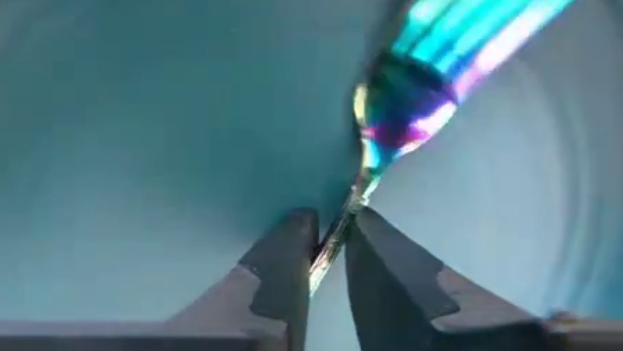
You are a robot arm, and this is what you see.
> Checking: how far is the point at (364, 206) from my camera right now (mm)? Just the number.
107
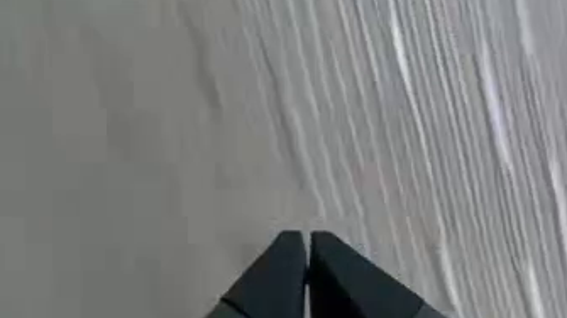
> Checking: how far is the point at (53, 144) from my camera right now (mm)? Just the number.
130
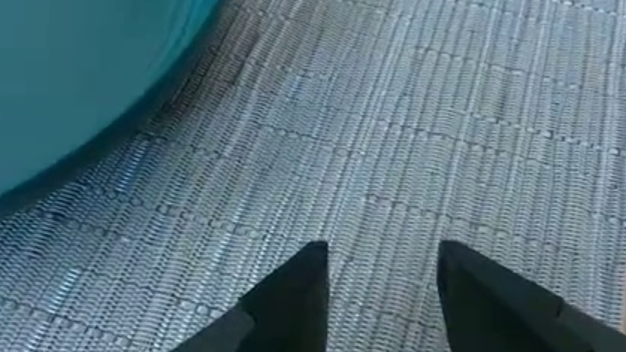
> Checking: how far is the point at (353, 79) from my camera right now (mm)? Just the number.
162
